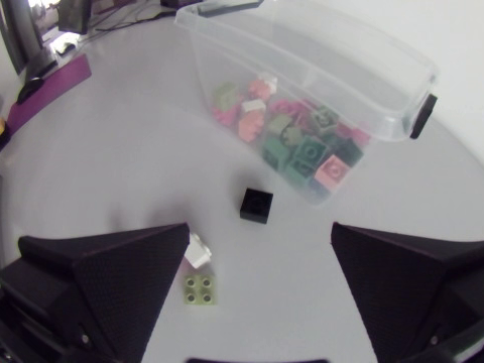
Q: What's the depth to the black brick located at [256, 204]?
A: 25.6 centimeters
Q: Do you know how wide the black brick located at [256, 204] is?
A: 3.2 centimeters
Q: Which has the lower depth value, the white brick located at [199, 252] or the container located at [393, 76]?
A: the white brick
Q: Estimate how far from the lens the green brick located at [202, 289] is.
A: 19.7 centimeters
